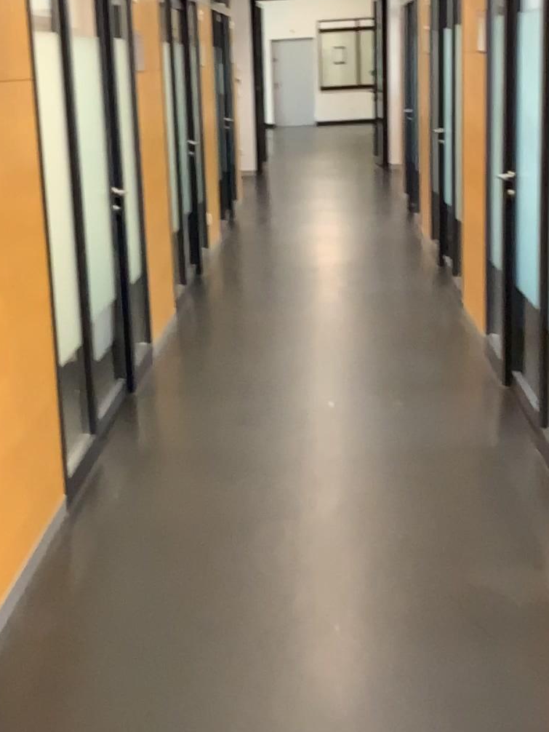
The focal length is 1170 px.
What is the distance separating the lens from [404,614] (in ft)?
11.4

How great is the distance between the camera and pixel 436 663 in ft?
10.5

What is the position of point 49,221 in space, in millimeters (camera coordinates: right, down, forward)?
(-826, -531, 4235)

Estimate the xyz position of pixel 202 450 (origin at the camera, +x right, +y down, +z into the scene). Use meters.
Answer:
(-0.31, 0.35, 4.96)

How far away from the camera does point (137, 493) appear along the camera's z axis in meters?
4.50

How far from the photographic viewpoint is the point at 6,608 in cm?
343

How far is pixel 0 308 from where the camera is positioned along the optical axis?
3.33 meters

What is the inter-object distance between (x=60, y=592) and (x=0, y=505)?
1.55ft

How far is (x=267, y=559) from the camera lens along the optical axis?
3.86m

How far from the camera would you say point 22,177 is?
342 cm

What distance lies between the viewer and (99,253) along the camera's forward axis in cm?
482

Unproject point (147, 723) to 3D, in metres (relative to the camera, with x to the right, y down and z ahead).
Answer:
(-0.32, 0.89, 2.96)

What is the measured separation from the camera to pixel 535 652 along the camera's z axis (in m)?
3.25
